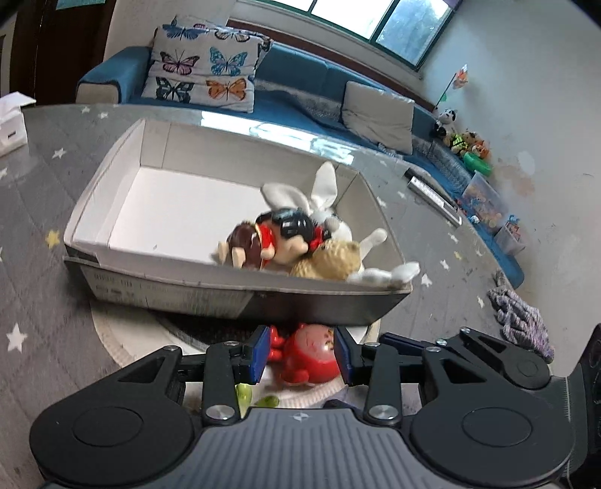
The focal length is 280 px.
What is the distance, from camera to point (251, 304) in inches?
7.88

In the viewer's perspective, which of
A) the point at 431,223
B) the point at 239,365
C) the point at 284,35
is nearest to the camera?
the point at 239,365

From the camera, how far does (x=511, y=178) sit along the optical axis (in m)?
1.673

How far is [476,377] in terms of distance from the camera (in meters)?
0.070

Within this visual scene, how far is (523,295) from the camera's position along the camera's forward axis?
1.607m

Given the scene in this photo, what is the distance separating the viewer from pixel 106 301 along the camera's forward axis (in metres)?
0.189

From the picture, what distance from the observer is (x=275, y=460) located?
0.044m

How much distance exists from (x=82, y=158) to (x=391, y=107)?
2.036 meters

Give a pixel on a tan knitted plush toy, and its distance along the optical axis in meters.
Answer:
[331, 259], 0.235 meters

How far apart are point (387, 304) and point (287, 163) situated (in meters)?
0.206

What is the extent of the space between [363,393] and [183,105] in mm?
1424

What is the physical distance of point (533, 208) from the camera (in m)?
1.525

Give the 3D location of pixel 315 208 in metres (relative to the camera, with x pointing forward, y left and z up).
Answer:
(0.325, -0.015, 0.067)

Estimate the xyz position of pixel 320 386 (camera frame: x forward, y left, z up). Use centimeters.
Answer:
(22.5, -1.5, -10.4)

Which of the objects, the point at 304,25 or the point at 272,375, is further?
the point at 304,25

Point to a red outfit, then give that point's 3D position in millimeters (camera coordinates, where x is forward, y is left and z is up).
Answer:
(266, 237), at (243, 32, 24)

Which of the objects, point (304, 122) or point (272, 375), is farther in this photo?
point (304, 122)

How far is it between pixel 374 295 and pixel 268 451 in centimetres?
19.1

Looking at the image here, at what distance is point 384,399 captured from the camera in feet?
0.214
